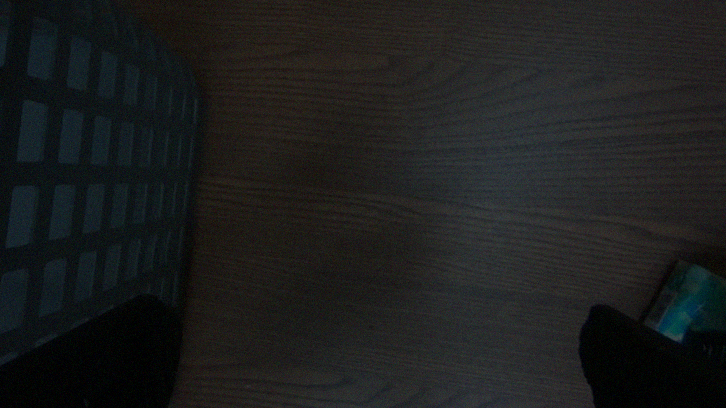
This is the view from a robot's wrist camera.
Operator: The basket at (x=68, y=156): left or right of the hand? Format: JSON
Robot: {"value": "left"}
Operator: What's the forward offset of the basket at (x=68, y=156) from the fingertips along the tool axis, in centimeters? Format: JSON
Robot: {"value_cm": 11.9}
